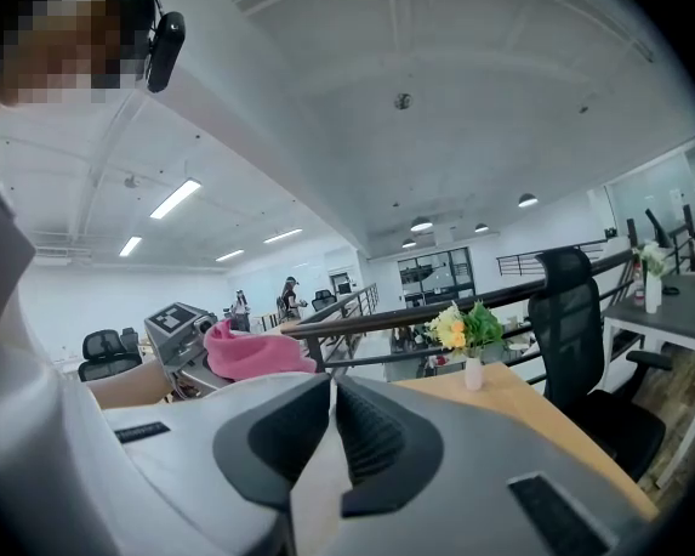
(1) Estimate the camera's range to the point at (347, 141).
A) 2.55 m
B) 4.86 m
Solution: A)
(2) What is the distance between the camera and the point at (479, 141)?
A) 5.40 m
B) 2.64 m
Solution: B)
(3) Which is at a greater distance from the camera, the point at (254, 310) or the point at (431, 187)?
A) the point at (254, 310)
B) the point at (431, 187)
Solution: A)
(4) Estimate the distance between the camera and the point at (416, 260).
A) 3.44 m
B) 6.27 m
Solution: B)
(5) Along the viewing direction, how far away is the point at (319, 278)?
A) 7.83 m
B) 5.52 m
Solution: B)
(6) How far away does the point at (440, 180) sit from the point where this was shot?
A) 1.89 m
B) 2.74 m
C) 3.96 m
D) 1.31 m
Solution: C)
